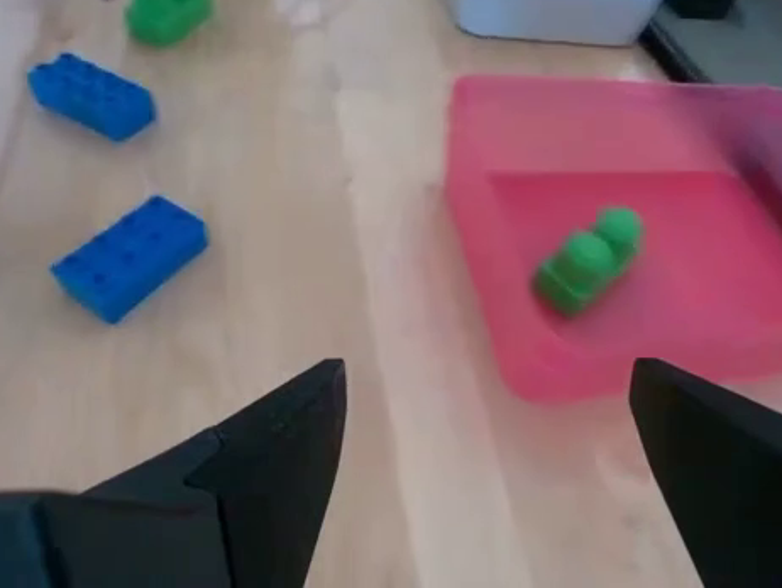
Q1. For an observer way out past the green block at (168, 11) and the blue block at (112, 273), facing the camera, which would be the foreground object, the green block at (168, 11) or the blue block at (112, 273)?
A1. the green block

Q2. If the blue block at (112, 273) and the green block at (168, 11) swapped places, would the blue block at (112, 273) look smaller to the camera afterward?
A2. yes

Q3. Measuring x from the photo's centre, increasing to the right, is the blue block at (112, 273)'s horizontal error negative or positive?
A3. negative

